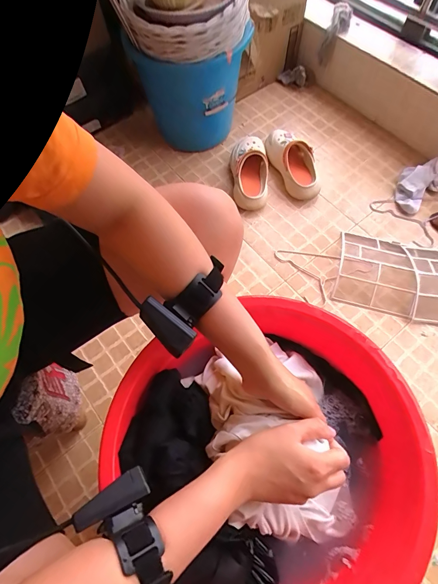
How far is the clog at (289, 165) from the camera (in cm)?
106.1
